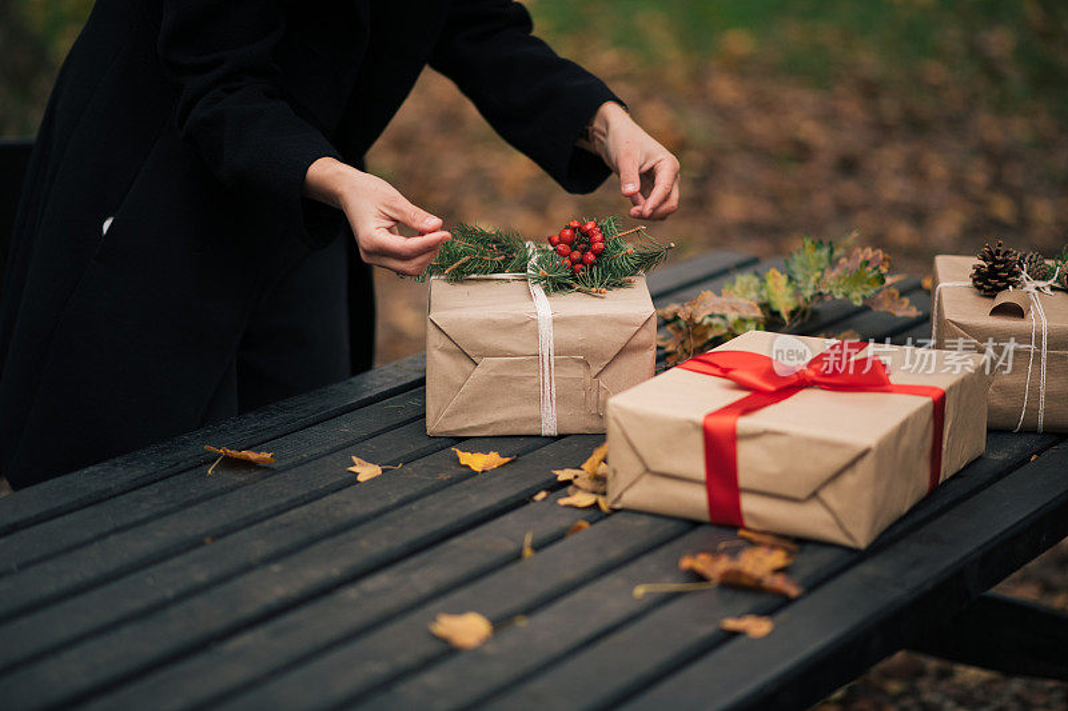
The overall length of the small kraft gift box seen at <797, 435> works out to 1 ft.
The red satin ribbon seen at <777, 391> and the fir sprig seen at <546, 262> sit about 1 ft from each other.
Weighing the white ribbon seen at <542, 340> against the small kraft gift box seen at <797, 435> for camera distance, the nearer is the small kraft gift box.
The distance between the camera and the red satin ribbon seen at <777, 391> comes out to 5 ft.
